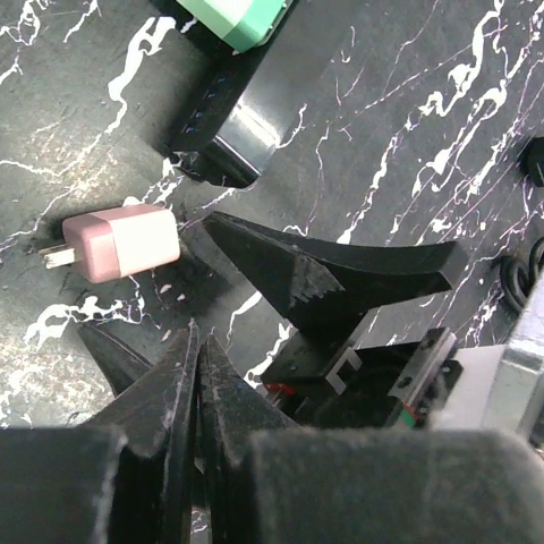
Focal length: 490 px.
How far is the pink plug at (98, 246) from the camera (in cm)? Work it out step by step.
Real size ≈ 6.3 cm
Edge pixels: (45, 256), (177, 232)
Size in pixels = √((177 − 45)² + (256 − 232)²) = 134 px
Depth = focal length × real size / size in pixels = 490 × 6.3 / 134 = 23.0 cm
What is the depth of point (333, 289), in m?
0.223
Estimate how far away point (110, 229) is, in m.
0.215
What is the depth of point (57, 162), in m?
0.239
